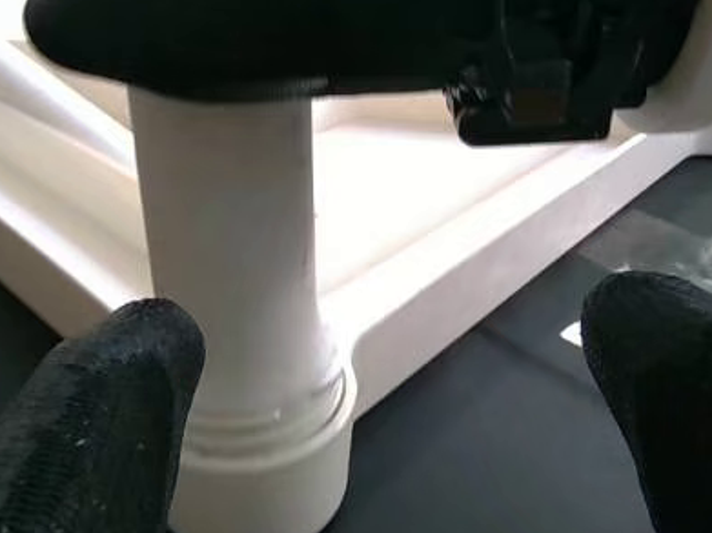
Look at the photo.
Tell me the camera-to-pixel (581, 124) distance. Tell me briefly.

4.6 in.

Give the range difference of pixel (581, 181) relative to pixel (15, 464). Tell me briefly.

Approximately 9.2 in.

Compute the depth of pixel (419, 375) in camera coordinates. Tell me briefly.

The depth is 9.8 in.

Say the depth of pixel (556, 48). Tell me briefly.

Around 4.3 in.

